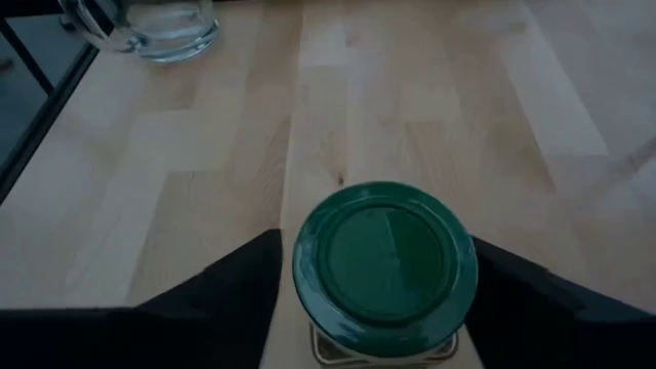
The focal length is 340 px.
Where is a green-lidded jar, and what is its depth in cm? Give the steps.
Pixel: (385, 270)
Endpoints: (294, 280), (476, 261)
Size in the image = sqrt((476 - 294)^2 + (280 - 261)^2) = 183 px
Actual size: about 4.3 cm
Distance from the camera = focal length * actual size / size in the image = 340 * 4.3 / 183 = 8.0 cm
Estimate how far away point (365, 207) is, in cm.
8.7
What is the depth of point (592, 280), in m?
0.176
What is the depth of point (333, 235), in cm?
8.3
